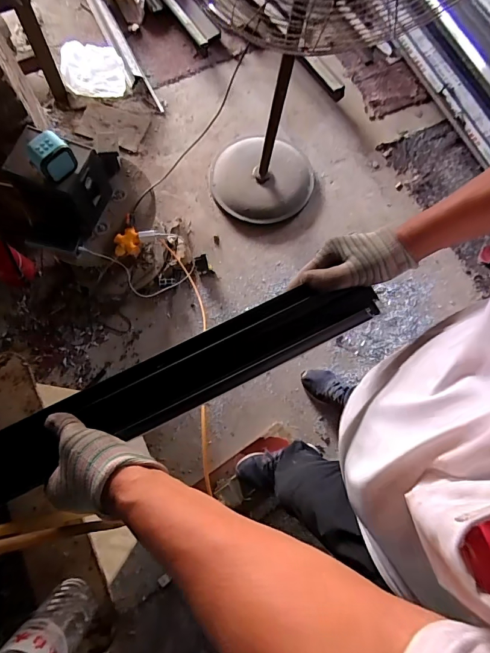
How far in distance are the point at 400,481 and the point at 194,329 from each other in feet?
3.738

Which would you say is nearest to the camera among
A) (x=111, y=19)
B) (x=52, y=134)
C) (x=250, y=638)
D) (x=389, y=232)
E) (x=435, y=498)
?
(x=250, y=638)

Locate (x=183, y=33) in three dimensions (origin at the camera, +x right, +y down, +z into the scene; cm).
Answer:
(-29.6, -135.6, 165.9)

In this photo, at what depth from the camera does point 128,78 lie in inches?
61.20

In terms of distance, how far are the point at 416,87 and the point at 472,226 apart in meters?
1.713

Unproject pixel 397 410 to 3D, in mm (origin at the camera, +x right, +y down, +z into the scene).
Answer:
(133, 74, 361)

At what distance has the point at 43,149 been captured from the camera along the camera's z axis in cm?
79.1

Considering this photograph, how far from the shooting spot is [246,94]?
1644 millimetres

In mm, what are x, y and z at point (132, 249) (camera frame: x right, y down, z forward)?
(-339, -230, 1068)

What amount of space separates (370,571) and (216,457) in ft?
2.656

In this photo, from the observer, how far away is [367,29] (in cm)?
137.7

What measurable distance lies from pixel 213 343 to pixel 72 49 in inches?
70.73

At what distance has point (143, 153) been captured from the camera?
60.15 inches

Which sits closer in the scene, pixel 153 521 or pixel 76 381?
pixel 153 521

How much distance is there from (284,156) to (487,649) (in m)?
1.575

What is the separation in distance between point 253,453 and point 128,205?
2.978ft

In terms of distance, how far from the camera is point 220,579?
9.81 inches

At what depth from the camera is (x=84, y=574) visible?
18.70 inches

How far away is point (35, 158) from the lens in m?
0.800

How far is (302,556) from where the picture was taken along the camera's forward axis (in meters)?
0.268

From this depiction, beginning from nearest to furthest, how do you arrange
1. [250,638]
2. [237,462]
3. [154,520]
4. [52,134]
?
[250,638]
[154,520]
[52,134]
[237,462]

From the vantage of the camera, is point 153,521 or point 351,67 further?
point 351,67

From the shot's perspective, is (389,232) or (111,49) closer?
(389,232)
